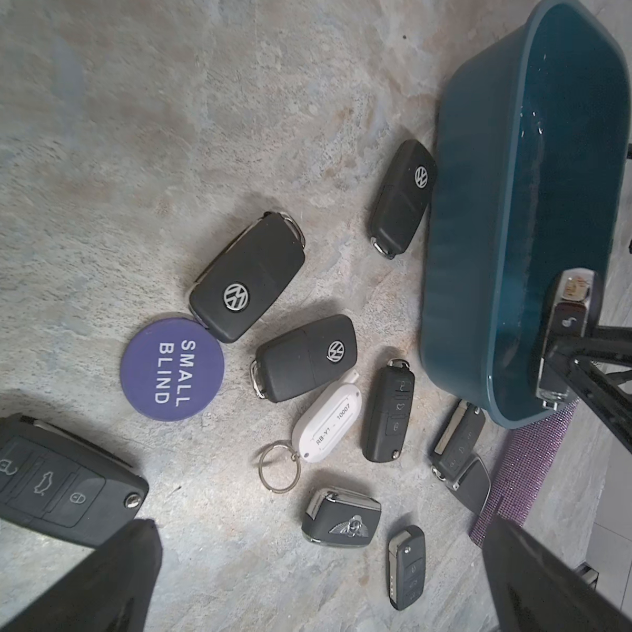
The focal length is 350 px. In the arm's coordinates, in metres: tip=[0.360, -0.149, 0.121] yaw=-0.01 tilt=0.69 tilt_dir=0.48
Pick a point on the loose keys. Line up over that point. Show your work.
Loose keys: pixel (246, 279)
Spot straight below the gripper: (202, 409)
Error right in the picture ≈ 0.019 m
Error up in the picture ≈ 0.060 m
Picture right, in the arm's axes = (cos(yaw), sin(yaw)) = (cos(-0.01), sin(-0.01)) = (1.000, -0.010)
Picture up, in the arm's axes = (-sin(yaw), cos(yaw)) = (0.010, 1.000)
Move = error right × picture right + error up × picture up = 0.019 × (1.000, -0.010) + 0.060 × (0.010, 1.000) = (0.020, 0.060) m
Target = tip + move = (0.360, -0.149) + (0.020, 0.060) = (0.380, -0.089) m
Distance to move = √(0.020² + 0.060²) = 0.063 m
Lined up already (within 0.02 m)? 0.063 ≥ 0.02, so no
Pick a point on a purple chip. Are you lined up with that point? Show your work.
Purple chip: pixel (171, 366)
Spot straight below the gripper: (202, 409)
Error right in the picture ≈ -0.013 m
Error up in the picture ≈ 0.024 m
Picture right, in the arm's axes = (cos(yaw), sin(yaw)) = (cos(-0.01), sin(-0.01)) = (1.000, -0.010)
Picture up, in the arm's axes = (-sin(yaw), cos(yaw)) = (0.010, 1.000)
Move = error right × picture right + error up × picture up = -0.013 × (1.000, -0.010) + 0.024 × (0.010, 1.000) = (-0.013, 0.024) m
Target = tip + move = (0.360, -0.149) + (-0.013, 0.024) = (0.347, -0.125) m
Distance to move = √((-0.013)² + 0.024²) = 0.027 m
Lined up (within 0.02 m)? 0.027 ≥ 0.02, so no
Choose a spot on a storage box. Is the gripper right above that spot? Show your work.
Storage box: pixel (465, 229)
Spot straight below the gripper: (202, 409)
Error right in the picture ≈ 0.157 m
Error up in the picture ≈ 0.088 m
Picture right, in the arm's axes = (cos(yaw), sin(yaw)) = (cos(-0.01), sin(-0.01)) = (1.000, -0.010)
Picture up, in the arm's axes = (-sin(yaw), cos(yaw)) = (0.010, 1.000)
Move = error right × picture right + error up × picture up = 0.157 × (1.000, -0.010) + 0.088 × (0.010, 1.000) = (0.158, 0.086) m
Target = tip + move = (0.360, -0.149) + (0.158, 0.086) = (0.518, -0.063) m
Distance to move = √(0.158² + 0.086²) = 0.180 m
Lined up (within 0.02 m)? 0.180 ≥ 0.02, so no
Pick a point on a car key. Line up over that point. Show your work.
Car key: pixel (566, 328)
Spot straight below the gripper: (202, 409)
Error right in the picture ≈ 0.219 m
Error up in the picture ≈ 0.026 m
Picture right, in the arm's axes = (cos(yaw), sin(yaw)) = (cos(-0.01), sin(-0.01)) = (1.000, -0.010)
Picture up, in the arm's axes = (-sin(yaw), cos(yaw)) = (0.010, 1.000)
Move = error right × picture right + error up × picture up = 0.219 × (1.000, -0.010) + 0.026 × (0.010, 1.000) = (0.219, 0.024) m
Target = tip + move = (0.360, -0.149) + (0.219, 0.024) = (0.579, -0.125) m
Distance to move = √(0.219² + 0.024²) = 0.220 m
Lined up already (within 0.02 m)? 0.220 ≥ 0.02, so no
